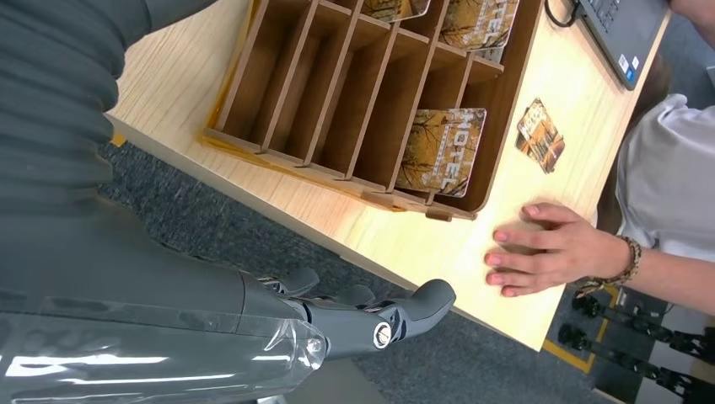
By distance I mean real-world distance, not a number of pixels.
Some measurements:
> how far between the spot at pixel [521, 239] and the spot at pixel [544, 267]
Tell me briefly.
About 2.7 centimetres, straight-line.
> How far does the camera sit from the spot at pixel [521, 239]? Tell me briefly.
The spot at pixel [521, 239] sits about 30.6 centimetres away.
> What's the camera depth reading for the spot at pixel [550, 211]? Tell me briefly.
The camera is 31.1 centimetres from the spot at pixel [550, 211].
